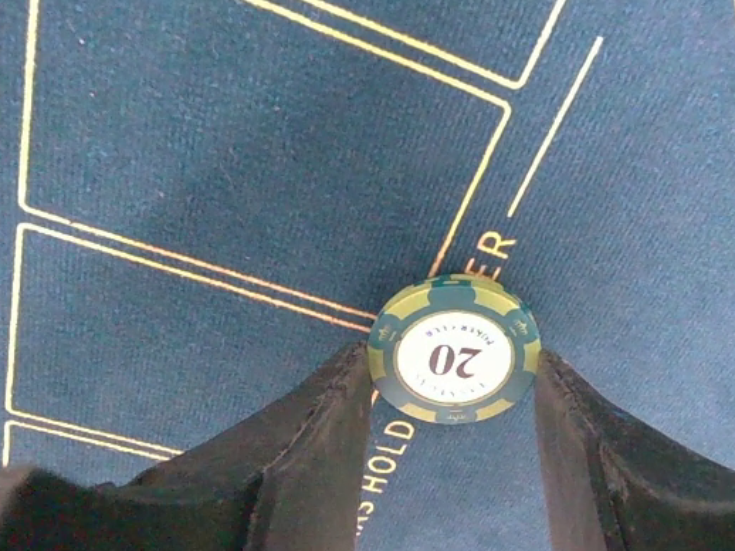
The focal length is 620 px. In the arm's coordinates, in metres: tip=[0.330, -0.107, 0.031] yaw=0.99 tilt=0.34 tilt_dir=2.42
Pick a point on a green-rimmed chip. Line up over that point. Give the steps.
Green-rimmed chip: at (453, 341)
Going straight down, the gripper lands at: (451, 359)
Gap right in the picture ≈ 0.001 m
Gap up in the picture ≈ 0.010 m
Picture right, in the arm's axes = (cos(yaw), sin(yaw)) = (cos(0.99), sin(0.99)) = (0.549, 0.836)
Picture up, in the arm's axes = (-sin(yaw), cos(yaw)) = (-0.836, 0.549)
Move = gap right × picture right + gap up × picture up = 0.001 × (0.549, 0.836) + 0.010 × (-0.836, 0.549) = (-0.008, 0.006) m
New position = tip + move = (0.330, -0.107) + (-0.008, 0.006) = (0.322, -0.101) m
Distance to move = √((-0.008)² + 0.006²) = 0.010 m
Lined up before moving (within 0.02 m)? 0.010 < 0.02, so yes
